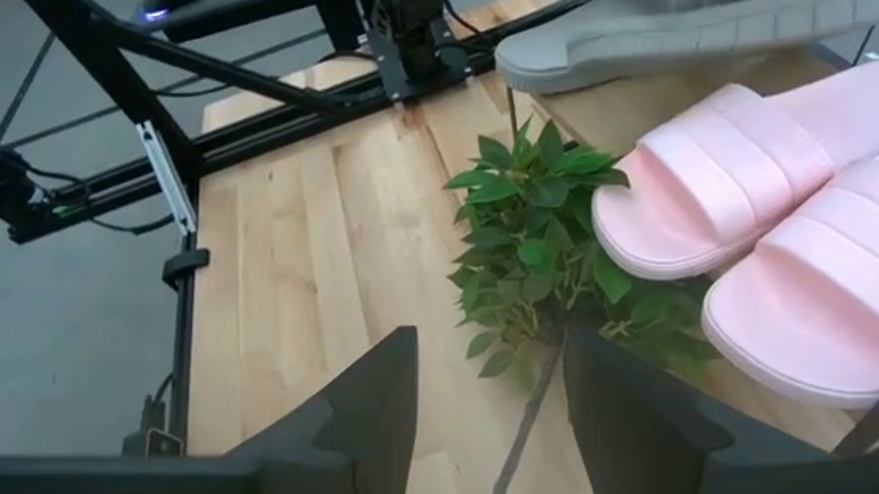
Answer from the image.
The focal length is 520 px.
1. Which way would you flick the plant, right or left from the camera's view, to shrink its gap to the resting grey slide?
right
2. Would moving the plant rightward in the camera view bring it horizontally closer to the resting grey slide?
yes
